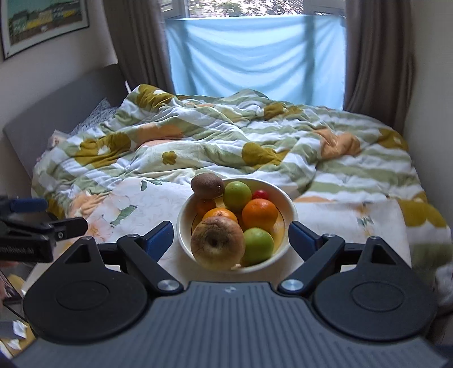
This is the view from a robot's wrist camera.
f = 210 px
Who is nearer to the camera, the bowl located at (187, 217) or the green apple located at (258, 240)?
The green apple
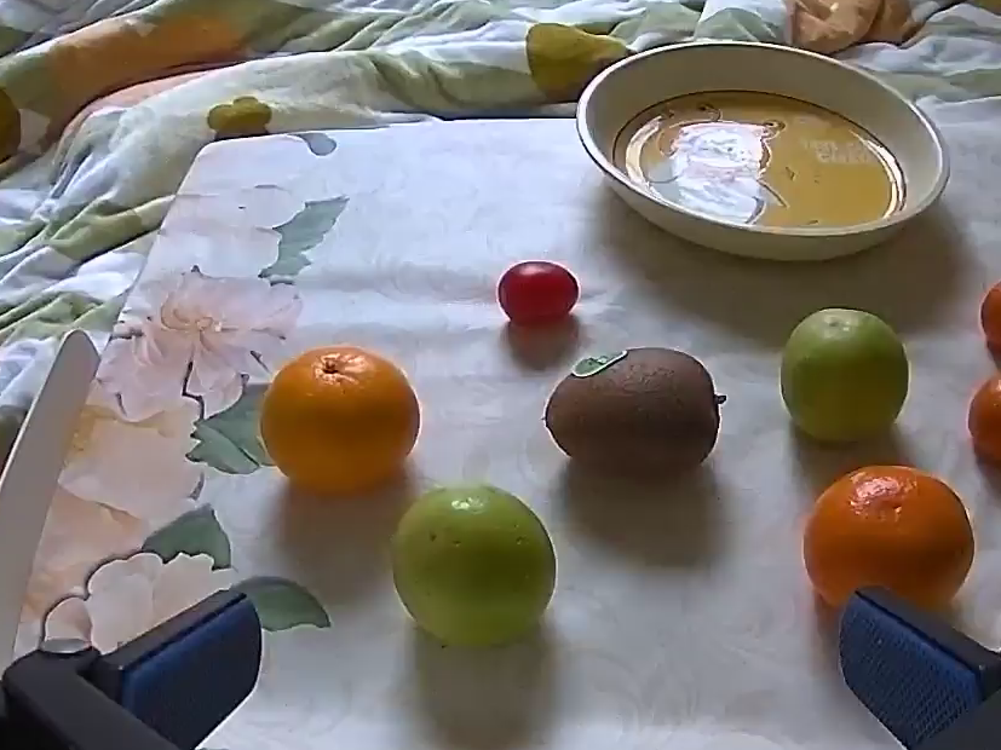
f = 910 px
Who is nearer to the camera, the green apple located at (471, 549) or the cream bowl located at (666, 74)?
The green apple
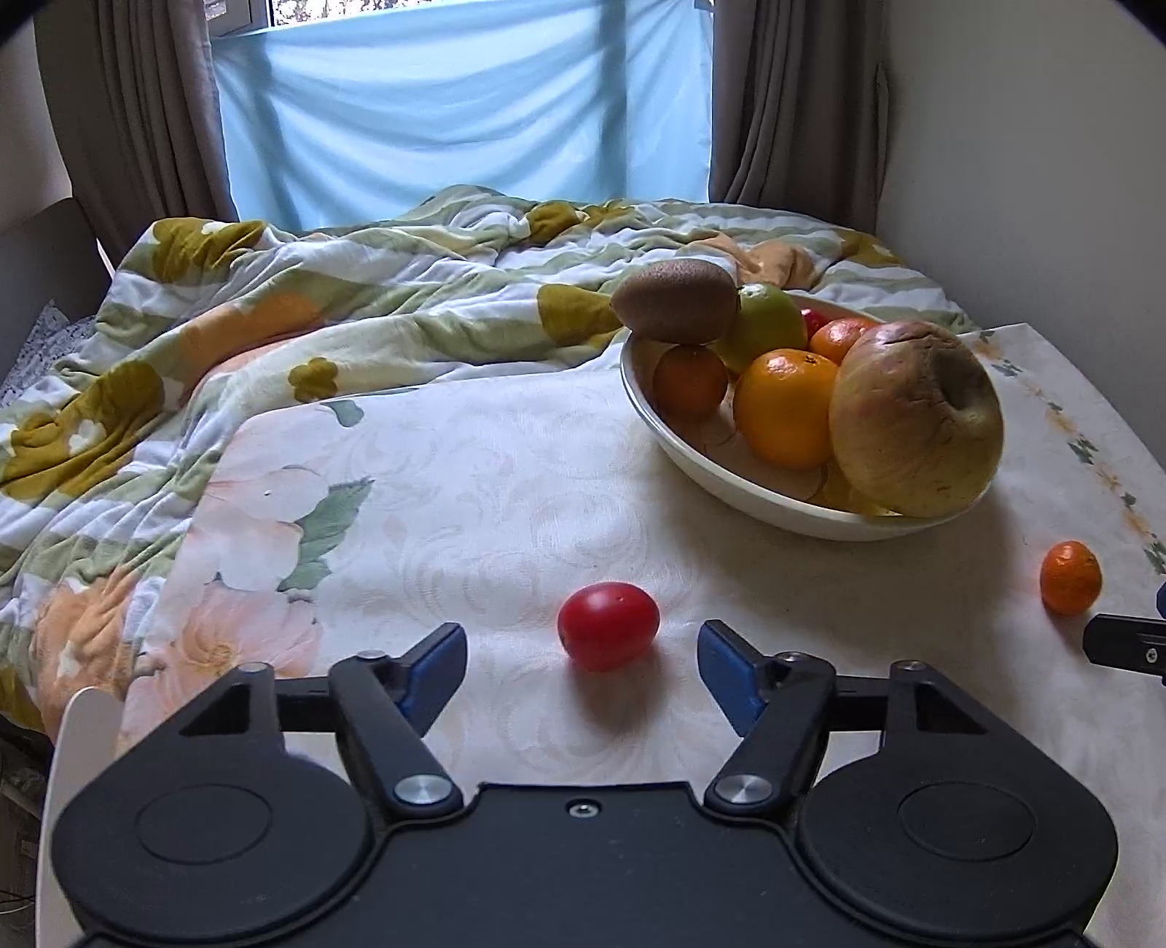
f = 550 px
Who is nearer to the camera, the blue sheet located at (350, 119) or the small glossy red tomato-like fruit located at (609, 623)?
The small glossy red tomato-like fruit
